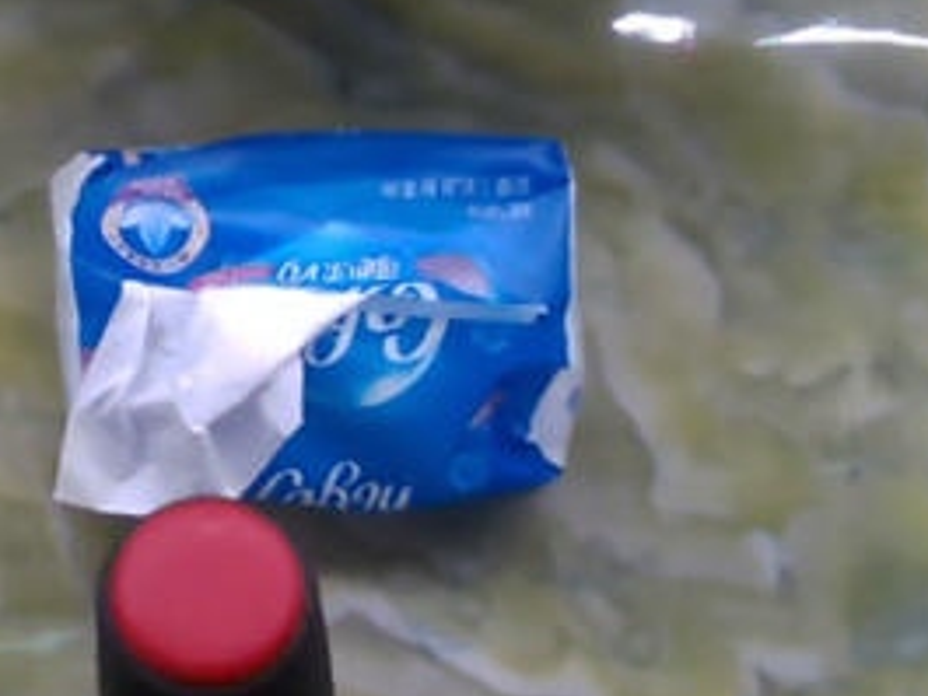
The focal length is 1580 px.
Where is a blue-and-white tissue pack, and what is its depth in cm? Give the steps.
Position in the image: (323, 344)
Opposite edges: (62, 325), (577, 318)
Size in the image = √((577 − 62)² + (325 − 318)²) = 515 px
Physical size ≈ 14.1 cm
Distance = focal length × physical size ÷ size in the image = 1580 × 14.1 ÷ 515 = 43.3 cm
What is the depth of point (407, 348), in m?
0.427
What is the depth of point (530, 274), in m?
0.436
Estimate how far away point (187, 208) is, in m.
0.443
